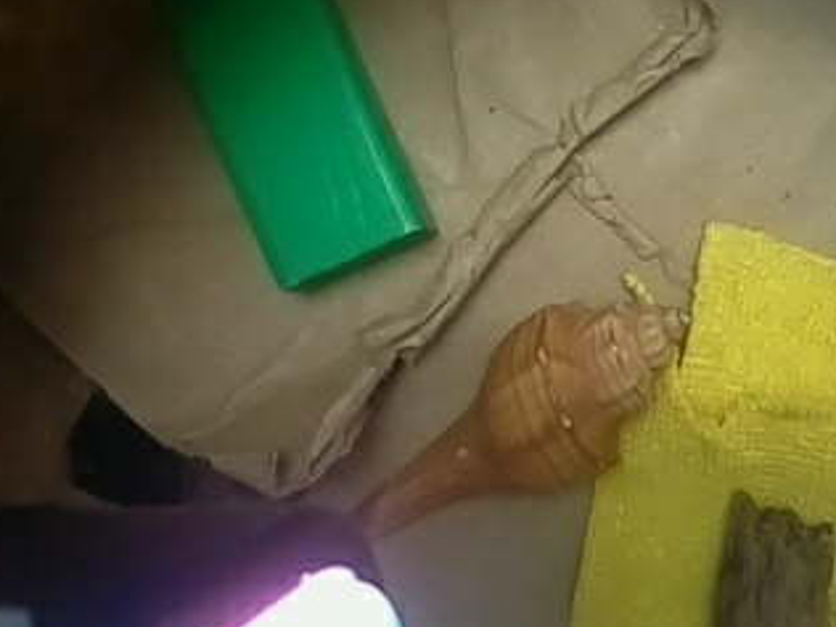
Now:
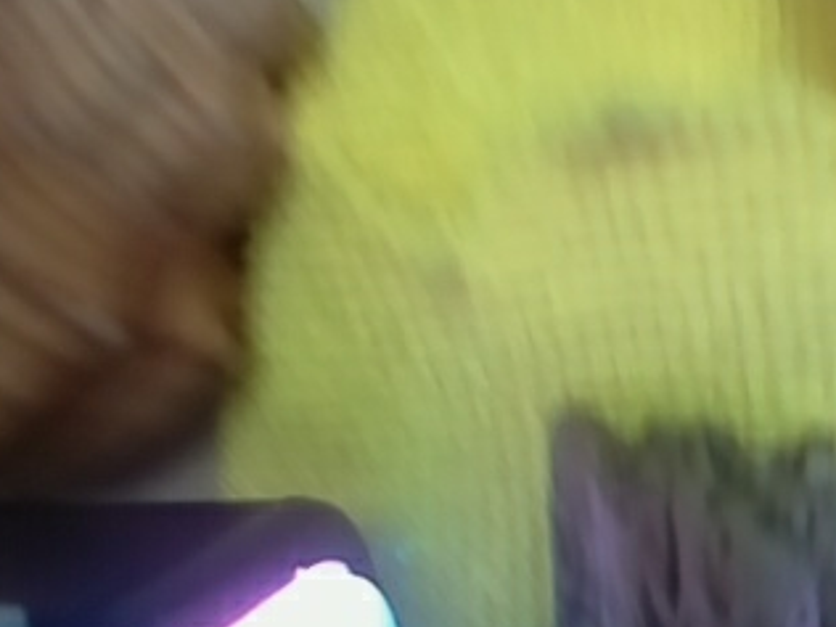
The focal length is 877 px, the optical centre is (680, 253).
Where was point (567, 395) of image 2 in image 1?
[741, 488]
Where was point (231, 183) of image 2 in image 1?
[649, 401]
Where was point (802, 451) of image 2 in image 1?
[820, 529]
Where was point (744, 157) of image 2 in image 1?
[827, 426]
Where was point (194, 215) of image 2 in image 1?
[637, 412]
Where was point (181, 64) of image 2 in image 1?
[648, 367]
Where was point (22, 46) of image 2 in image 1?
[602, 358]
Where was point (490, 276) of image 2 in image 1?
[726, 443]
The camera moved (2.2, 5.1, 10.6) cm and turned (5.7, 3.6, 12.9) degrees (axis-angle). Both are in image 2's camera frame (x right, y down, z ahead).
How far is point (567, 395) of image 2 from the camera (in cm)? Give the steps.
Match in image 1: (741, 488)
Lens distortion: small
Without the rotation = (741, 488) rotated by (-5.7, -3.6, -12.9) degrees = (749, 568)
Shift in x = 749 - 567 = 182 px
Pixels from centre = 749 - 680 = 69 px
Depth = (focal length * move right - pixels from centre * move ahead) / shift = (877 * 2.2 - 69 * 10.6) / 182 = (1929.4 - 731.4) / 182 = 1198 / 182 = 6.6 cm
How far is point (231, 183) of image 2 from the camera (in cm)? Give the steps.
Match in image 1: (649, 401)
Lens distortion: too large to triangulate
Depth by eye: about 5.8 cm
